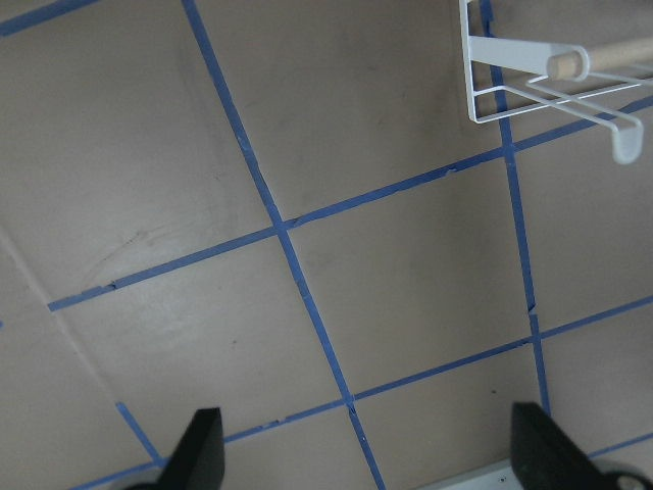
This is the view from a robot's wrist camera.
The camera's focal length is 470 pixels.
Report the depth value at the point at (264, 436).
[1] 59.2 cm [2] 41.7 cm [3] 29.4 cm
[1]
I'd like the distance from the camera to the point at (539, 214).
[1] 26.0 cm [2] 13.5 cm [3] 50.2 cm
[3]
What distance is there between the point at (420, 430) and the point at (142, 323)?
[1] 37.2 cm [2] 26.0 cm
[1]
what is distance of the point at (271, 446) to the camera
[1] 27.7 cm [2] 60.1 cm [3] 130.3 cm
[2]
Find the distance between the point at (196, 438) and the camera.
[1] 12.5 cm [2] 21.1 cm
[1]
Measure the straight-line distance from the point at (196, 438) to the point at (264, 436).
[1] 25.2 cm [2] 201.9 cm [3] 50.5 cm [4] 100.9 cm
[3]
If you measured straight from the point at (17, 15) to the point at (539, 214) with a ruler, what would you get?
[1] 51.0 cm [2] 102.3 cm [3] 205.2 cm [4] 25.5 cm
[1]
